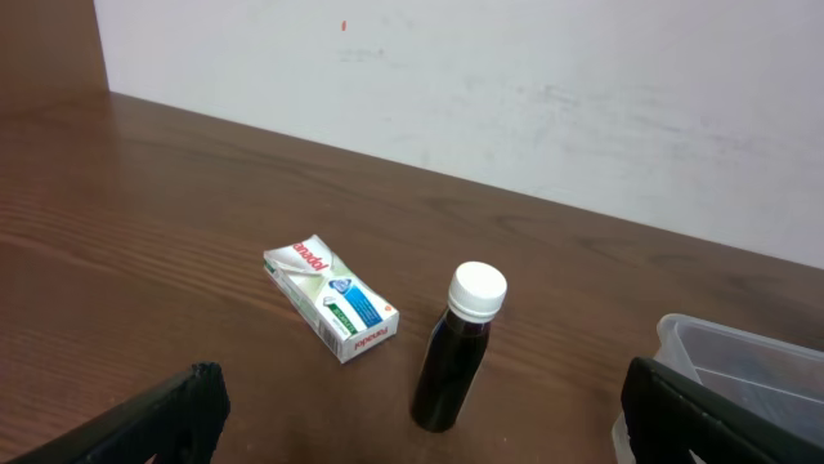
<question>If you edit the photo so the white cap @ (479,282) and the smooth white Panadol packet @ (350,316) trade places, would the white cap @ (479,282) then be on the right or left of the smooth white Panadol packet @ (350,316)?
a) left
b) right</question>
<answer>a)</answer>
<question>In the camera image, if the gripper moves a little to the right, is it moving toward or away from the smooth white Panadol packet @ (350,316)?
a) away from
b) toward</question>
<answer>a)</answer>
